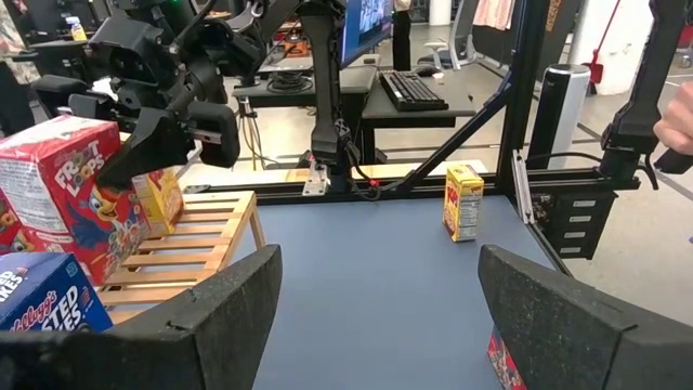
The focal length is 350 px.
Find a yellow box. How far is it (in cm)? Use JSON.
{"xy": [462, 179], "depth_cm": 58.4}
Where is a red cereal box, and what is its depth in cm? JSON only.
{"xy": [80, 218], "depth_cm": 25.9}
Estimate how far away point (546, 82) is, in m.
1.400
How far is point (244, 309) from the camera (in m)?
0.078
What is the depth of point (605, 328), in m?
0.060
